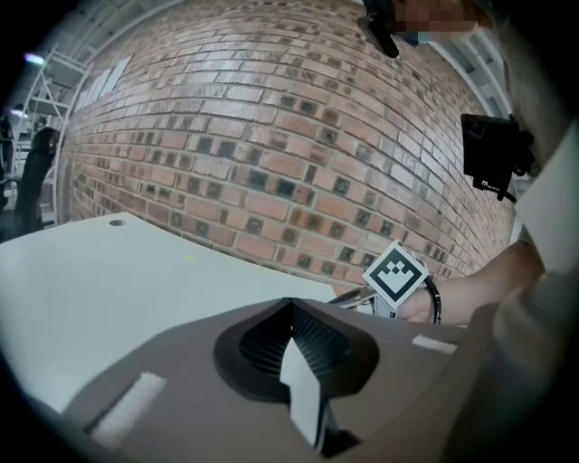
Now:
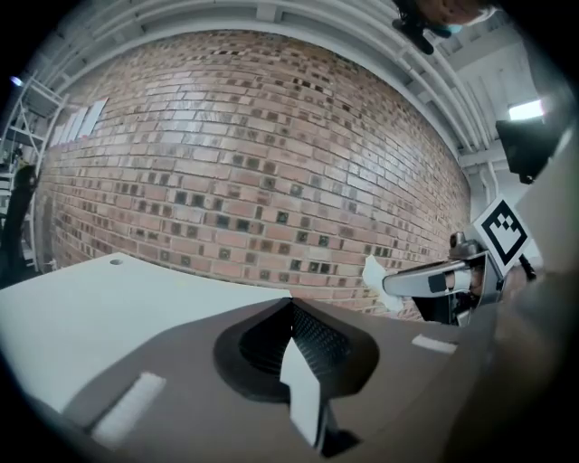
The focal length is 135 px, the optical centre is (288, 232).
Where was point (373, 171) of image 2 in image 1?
[445, 154]
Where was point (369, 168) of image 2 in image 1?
[442, 150]
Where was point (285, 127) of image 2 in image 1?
[350, 77]
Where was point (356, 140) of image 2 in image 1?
[429, 113]
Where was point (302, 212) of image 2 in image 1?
[368, 183]
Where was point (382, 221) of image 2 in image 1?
[447, 217]
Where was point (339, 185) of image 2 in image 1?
[413, 160]
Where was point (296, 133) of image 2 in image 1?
[364, 85]
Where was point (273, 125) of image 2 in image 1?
[335, 71]
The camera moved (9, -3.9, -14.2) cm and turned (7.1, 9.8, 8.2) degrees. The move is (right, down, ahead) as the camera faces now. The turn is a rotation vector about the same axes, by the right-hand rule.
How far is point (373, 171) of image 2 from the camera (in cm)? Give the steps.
Same point in image 1: (445, 154)
Lens distortion: too large to triangulate
Depth by eye ≈ 60.2 cm
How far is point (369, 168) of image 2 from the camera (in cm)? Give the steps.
Same point in image 1: (442, 150)
Lens distortion: too large to triangulate
Depth by eye ≈ 59.6 cm
